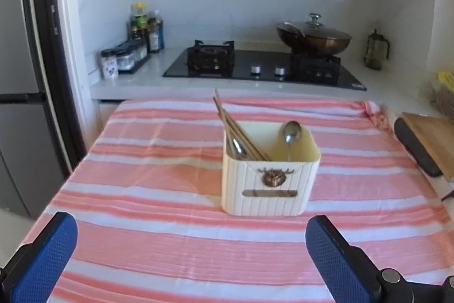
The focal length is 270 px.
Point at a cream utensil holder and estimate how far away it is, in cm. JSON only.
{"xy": [272, 188], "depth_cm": 42.9}
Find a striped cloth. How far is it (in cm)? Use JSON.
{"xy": [171, 288], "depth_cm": 35.4}
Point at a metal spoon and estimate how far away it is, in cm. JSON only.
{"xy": [292, 130], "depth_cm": 49.9}
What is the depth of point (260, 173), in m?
0.415
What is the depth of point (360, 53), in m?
1.175
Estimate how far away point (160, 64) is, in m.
1.097
